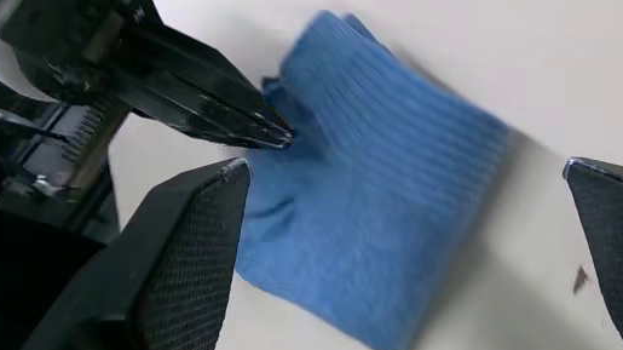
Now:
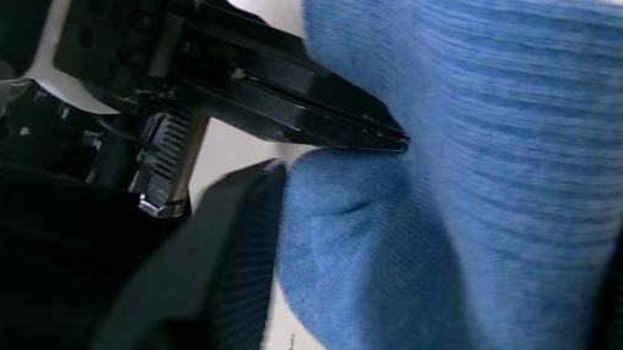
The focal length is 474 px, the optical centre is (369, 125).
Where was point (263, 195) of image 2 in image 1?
on the gripper
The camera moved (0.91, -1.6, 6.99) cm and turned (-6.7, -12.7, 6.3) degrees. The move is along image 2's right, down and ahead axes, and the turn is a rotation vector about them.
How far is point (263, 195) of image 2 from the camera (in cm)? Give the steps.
Same point in image 1: it moves with the camera, so can't triangulate
Depth: about 8.6 cm
